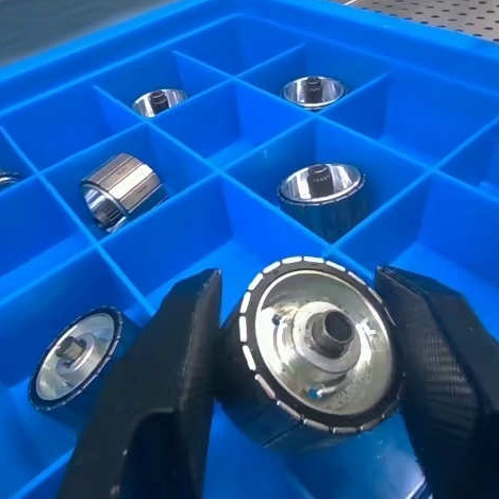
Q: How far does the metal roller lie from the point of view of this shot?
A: The z-distance from the camera to the metal roller is 7.8 cm.
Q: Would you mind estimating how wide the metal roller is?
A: The physical width of the metal roller comes out to 3.7 cm.
